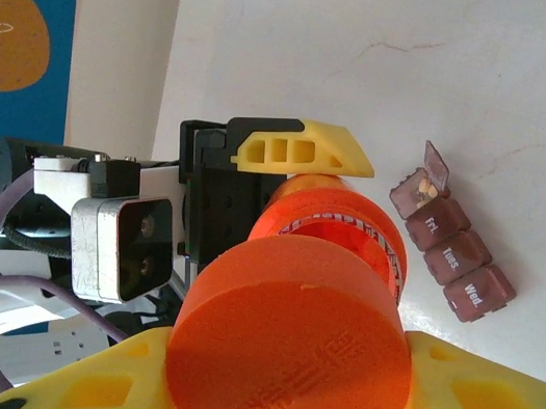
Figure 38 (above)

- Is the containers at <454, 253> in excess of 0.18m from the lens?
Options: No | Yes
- Yes
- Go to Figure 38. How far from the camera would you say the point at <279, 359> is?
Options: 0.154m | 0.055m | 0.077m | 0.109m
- 0.077m
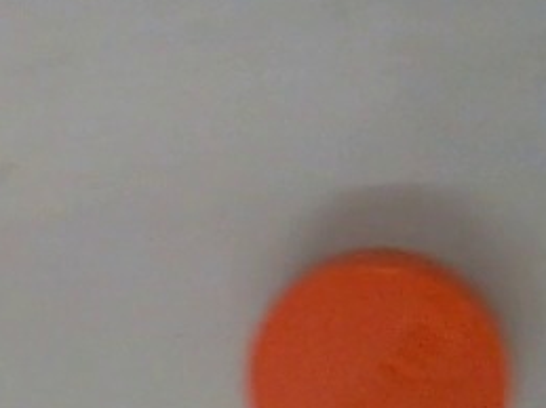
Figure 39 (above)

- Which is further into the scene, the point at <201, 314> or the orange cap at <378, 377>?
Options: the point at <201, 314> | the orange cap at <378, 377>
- the point at <201, 314>
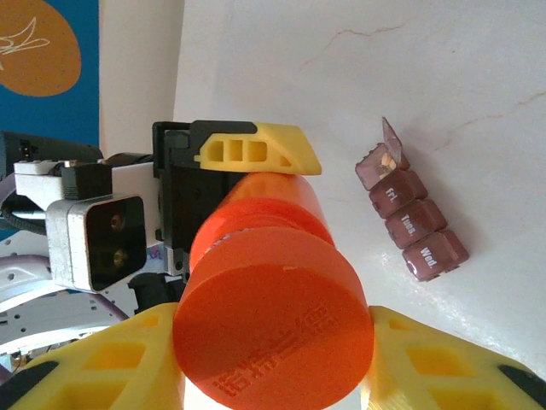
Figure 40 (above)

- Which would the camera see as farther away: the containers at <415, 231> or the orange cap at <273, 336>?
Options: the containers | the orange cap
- the containers
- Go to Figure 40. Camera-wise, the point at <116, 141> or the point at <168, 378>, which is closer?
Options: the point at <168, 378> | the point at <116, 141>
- the point at <168, 378>
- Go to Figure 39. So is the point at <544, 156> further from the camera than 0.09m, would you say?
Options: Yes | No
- Yes
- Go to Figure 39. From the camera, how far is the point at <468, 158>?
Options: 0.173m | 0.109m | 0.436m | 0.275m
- 0.173m
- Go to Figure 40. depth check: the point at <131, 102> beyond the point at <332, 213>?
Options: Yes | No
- Yes
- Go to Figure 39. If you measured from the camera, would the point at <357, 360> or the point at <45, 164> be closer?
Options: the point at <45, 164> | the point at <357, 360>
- the point at <357, 360>
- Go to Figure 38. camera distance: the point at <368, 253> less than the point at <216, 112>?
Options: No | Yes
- Yes
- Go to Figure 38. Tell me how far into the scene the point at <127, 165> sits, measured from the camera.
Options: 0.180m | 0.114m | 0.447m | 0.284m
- 0.180m
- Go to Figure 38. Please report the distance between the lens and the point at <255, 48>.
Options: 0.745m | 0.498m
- 0.498m
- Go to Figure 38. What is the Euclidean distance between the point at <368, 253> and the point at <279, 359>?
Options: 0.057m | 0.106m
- 0.057m
